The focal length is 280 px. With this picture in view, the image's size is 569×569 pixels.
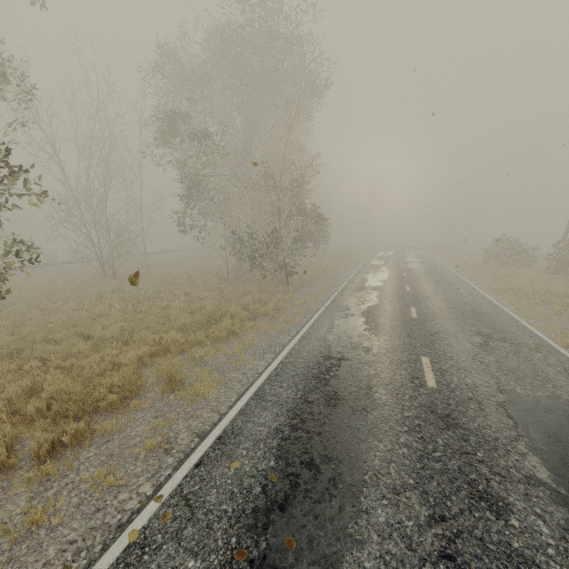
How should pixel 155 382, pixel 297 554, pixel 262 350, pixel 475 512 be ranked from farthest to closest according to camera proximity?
1. pixel 262 350
2. pixel 155 382
3. pixel 475 512
4. pixel 297 554

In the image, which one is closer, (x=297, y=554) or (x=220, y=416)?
(x=297, y=554)

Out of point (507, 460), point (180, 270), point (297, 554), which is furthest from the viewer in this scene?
point (180, 270)

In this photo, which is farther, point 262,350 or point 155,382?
point 262,350

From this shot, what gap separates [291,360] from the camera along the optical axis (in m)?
7.51

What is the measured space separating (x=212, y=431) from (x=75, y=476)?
203cm

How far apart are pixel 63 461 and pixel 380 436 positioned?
5088 millimetres

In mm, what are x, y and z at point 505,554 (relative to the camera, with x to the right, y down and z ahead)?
(2248, 2745, 2895)

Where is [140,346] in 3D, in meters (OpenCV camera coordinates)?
(-4.33, 1.85, 8.52)

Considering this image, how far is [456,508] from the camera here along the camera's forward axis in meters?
3.37

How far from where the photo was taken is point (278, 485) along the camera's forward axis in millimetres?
3773

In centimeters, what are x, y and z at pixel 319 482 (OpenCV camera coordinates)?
(47, 263, 379)

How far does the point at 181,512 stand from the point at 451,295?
46.9 feet

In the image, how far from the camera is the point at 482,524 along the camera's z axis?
10.5 feet

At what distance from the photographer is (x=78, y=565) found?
3082 mm

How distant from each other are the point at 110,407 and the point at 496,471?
266 inches

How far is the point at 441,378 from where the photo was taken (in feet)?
20.6

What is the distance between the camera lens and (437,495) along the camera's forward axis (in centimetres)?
354

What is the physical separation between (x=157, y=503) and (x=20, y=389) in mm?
4855

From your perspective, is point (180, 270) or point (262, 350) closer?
point (262, 350)

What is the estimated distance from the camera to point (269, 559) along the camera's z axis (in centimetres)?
292
